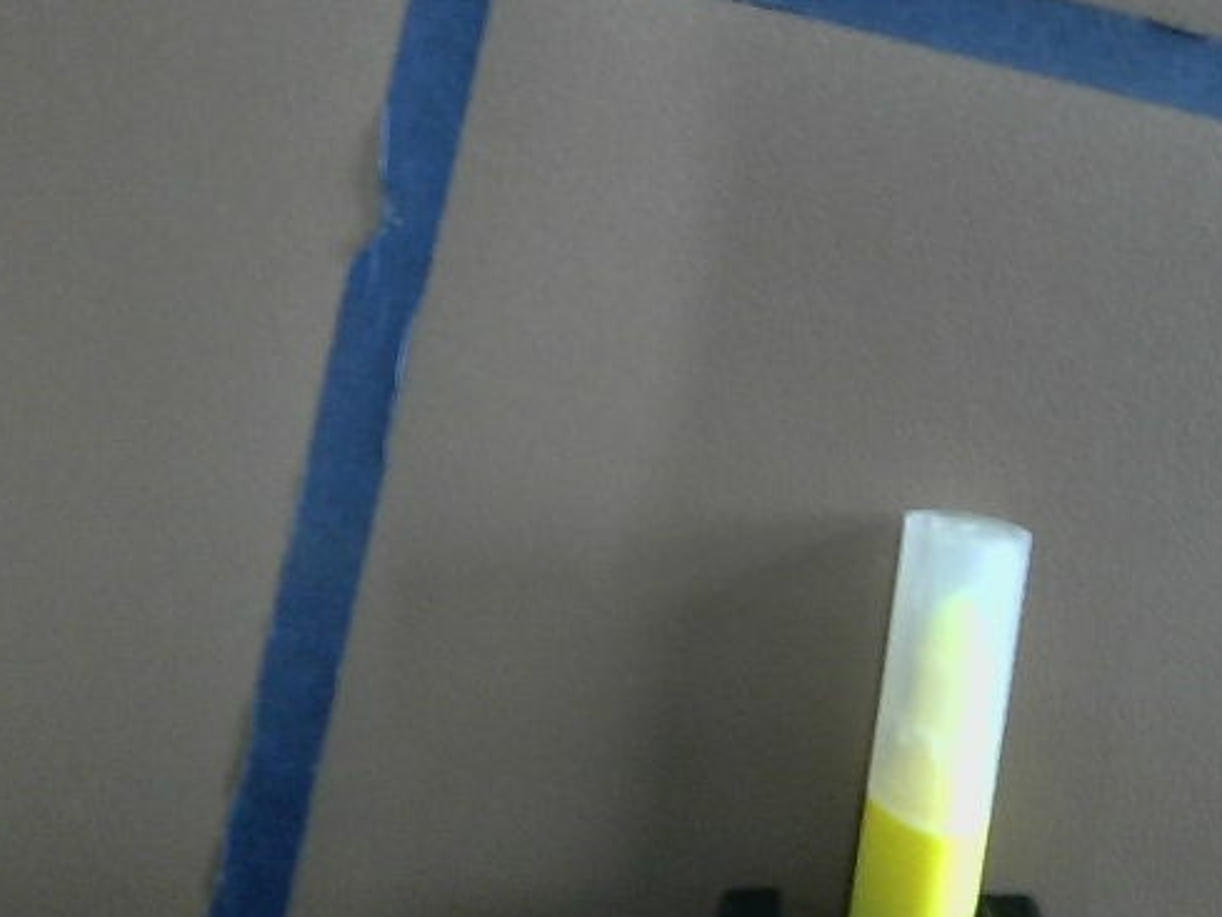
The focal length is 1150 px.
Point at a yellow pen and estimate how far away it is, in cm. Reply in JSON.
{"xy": [963, 563], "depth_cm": 14.3}
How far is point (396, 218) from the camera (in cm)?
14.7
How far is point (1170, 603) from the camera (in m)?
0.153
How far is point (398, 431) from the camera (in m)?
0.149
